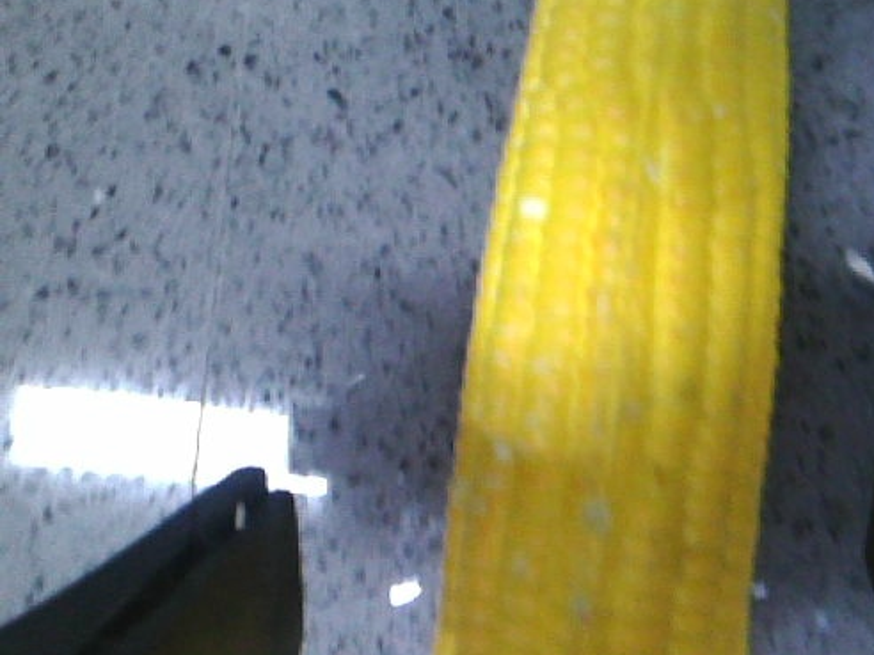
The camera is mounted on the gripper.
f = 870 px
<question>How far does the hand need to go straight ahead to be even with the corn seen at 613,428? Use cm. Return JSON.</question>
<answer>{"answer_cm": 1.2}</answer>
